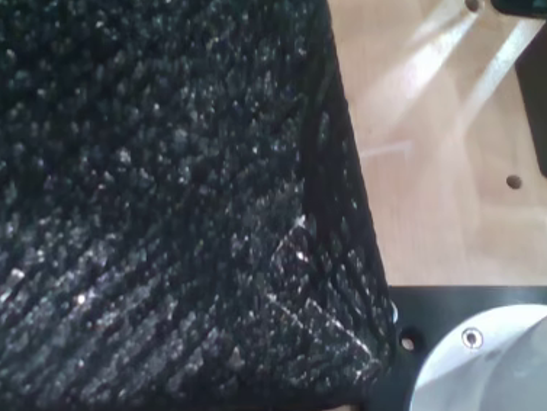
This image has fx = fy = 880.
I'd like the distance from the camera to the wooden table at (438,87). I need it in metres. 0.433 metres.
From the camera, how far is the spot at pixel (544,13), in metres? I'd say 0.463 metres.
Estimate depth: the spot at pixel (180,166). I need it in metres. Estimated at 0.278 metres.
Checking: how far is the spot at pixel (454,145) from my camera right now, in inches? It's 16.6 inches away.
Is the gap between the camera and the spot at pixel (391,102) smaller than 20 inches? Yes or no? yes
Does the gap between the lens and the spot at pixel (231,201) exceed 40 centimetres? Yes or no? no
